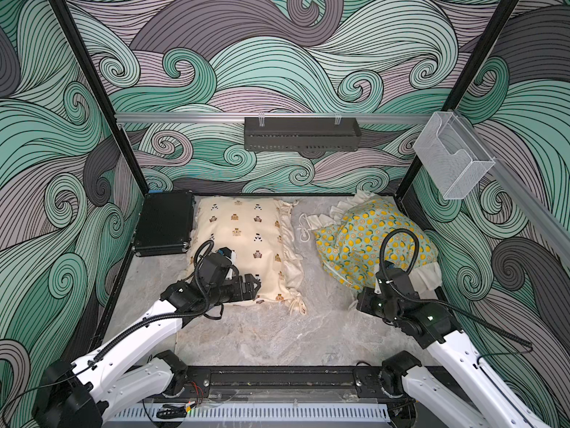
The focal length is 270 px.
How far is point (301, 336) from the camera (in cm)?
83.8
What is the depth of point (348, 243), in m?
1.003
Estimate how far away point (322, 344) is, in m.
0.824
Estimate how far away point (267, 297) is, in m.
0.863
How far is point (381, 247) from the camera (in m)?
0.605
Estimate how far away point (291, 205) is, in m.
1.145
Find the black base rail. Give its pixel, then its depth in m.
(286, 382), 0.760 m
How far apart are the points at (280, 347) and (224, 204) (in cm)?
54.1
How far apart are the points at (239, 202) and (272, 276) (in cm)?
32.8
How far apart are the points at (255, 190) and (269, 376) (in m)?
0.773
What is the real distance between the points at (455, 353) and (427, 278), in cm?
51.9
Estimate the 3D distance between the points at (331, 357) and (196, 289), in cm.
48.1
